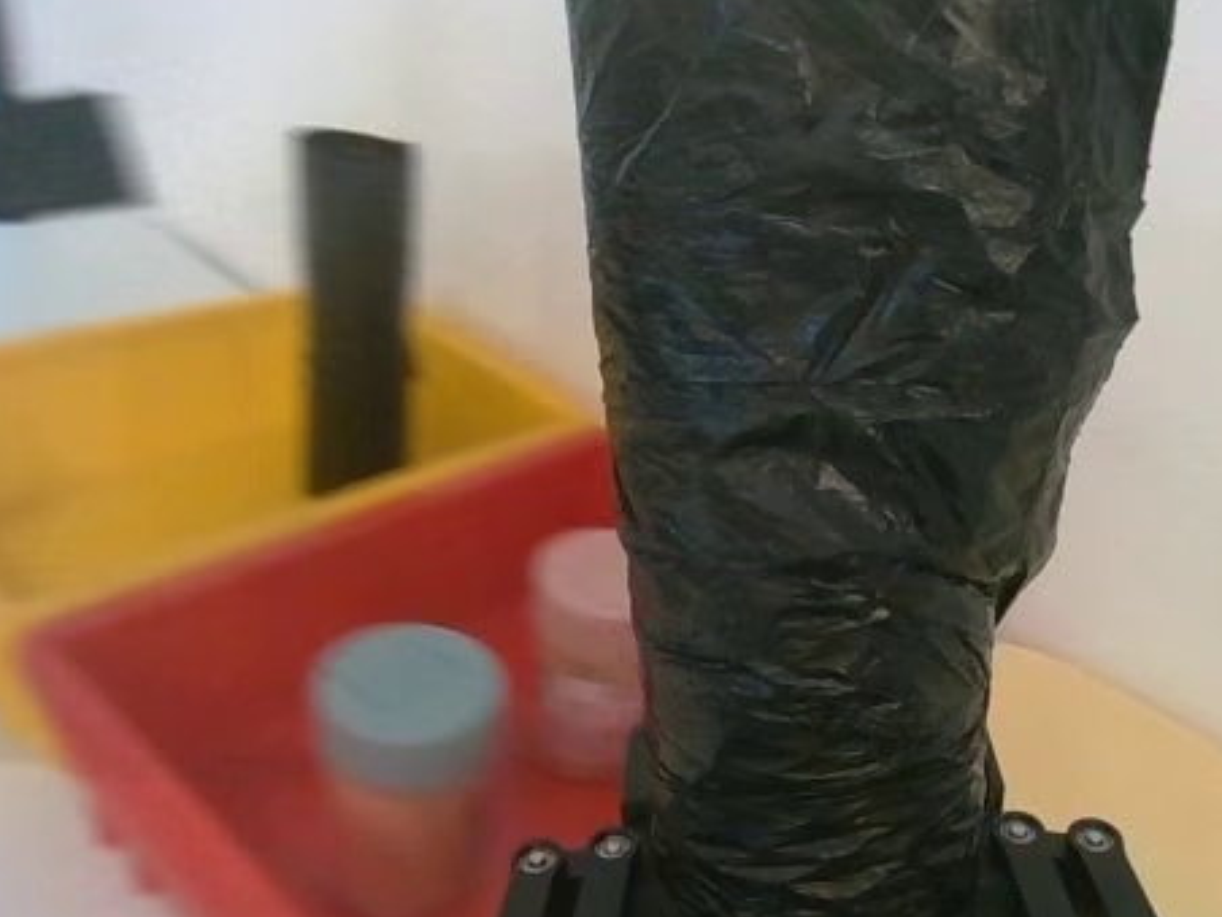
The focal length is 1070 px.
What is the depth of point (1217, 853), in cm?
34.7
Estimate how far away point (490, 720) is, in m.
0.29
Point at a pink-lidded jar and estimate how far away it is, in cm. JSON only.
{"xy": [579, 574], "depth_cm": 34.6}
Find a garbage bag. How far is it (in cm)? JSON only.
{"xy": [866, 106], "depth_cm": 8.9}
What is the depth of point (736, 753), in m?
0.12
